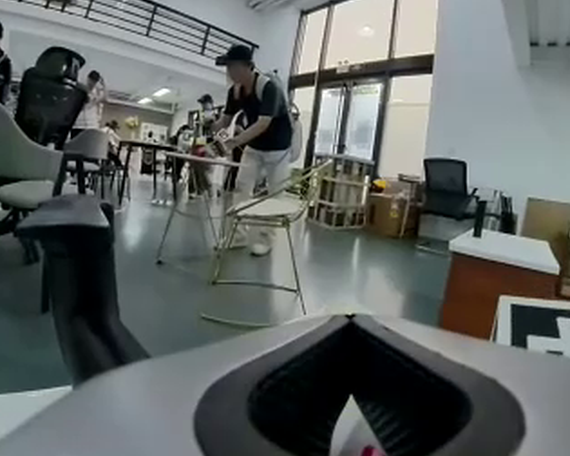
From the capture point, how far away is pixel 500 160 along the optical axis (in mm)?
2567

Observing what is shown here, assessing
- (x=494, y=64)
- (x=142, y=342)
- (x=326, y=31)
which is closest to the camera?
(x=142, y=342)

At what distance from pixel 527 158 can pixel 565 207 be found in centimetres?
73.2

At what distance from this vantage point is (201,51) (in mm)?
5210

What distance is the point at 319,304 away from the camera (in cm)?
138.0

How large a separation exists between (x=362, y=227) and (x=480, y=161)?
1735 millimetres

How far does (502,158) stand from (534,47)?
147.3 centimetres

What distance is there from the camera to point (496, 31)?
2251 mm

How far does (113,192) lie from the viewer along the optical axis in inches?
134.24

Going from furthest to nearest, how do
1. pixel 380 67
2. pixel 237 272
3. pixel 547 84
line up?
pixel 380 67
pixel 547 84
pixel 237 272

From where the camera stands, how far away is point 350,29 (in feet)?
14.156

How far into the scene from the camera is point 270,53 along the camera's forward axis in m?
5.663

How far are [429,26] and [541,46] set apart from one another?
1.883m

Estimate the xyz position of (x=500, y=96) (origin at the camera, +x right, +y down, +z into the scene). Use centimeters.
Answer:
(259.8, -156.5, 242.0)

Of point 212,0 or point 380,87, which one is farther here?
point 212,0

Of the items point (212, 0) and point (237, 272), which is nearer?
point (237, 272)

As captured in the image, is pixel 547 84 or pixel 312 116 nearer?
pixel 547 84

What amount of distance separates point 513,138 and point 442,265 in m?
1.937

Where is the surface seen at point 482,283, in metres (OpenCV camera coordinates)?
(0.688, 0.225, 0.822)

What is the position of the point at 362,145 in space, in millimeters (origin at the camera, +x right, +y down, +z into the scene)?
(1300, -1399, 4363)

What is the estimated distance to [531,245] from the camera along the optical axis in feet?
3.106

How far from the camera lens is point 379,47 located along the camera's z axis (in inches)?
153.25

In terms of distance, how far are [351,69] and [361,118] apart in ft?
3.171
